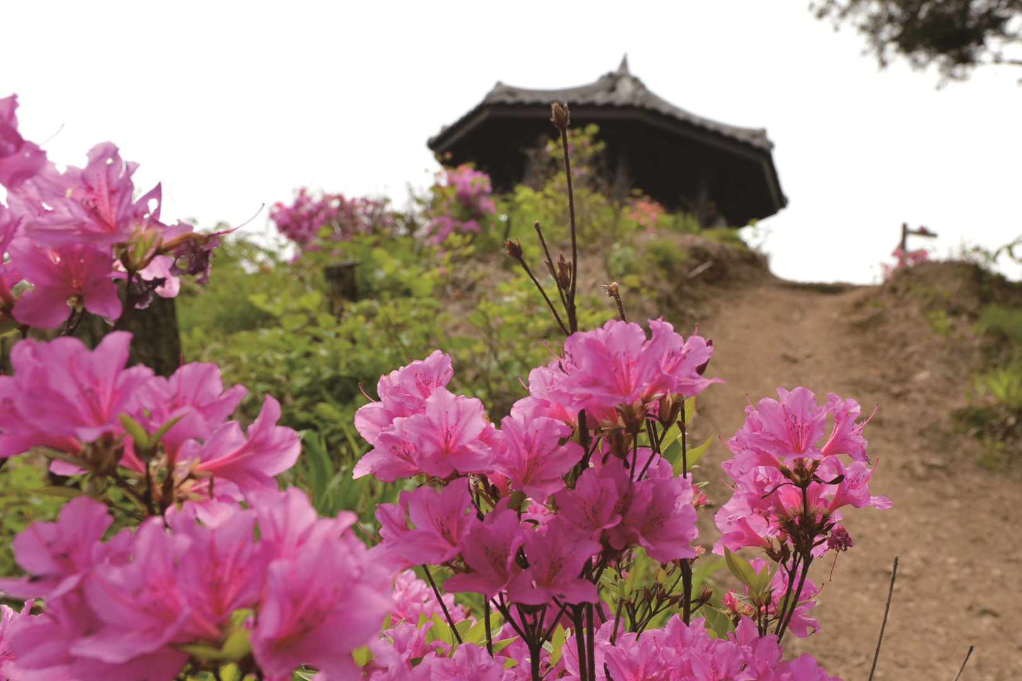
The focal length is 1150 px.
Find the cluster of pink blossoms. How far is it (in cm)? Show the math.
Location: (330, 218)
Endpoints: (274, 220), (392, 216)
Size in pixels = √((392 - 274)² + (220 - 216)²) = 118 px
Physical size ≈ 42.1 cm
Depth = focal length · physical size / size in pixels = 1150 · 42.1 / 118 = 410.3 cm
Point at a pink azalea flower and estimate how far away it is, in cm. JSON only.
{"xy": [317, 593], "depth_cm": 31.2}
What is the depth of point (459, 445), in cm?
45.8
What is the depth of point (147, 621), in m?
0.31
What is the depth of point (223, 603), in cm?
31.9
